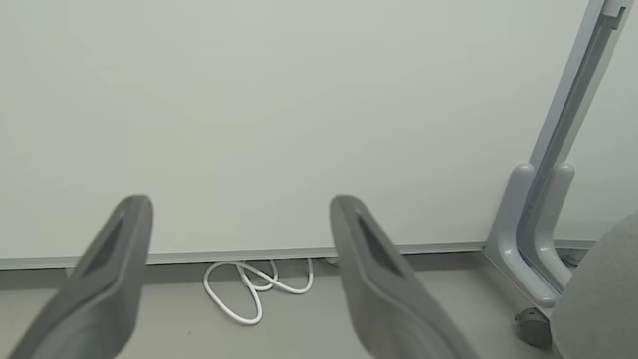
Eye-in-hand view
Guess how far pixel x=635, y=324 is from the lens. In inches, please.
About 21.6 in
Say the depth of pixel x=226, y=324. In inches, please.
About 29.7 in
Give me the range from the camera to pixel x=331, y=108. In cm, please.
About 70.8 cm
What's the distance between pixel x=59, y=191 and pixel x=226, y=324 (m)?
About 0.329 m
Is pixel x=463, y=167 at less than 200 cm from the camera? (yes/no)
Yes
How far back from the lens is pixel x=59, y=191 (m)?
About 0.657 m
